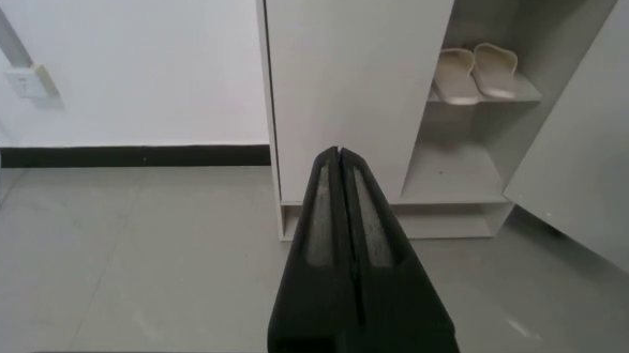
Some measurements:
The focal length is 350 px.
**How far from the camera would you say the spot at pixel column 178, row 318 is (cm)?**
67.0

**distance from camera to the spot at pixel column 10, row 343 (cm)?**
63.9

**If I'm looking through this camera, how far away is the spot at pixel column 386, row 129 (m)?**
0.570

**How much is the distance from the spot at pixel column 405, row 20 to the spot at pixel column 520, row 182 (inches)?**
16.2

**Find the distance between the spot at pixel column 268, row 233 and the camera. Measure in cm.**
80.5

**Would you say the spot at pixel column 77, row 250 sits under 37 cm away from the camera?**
No.

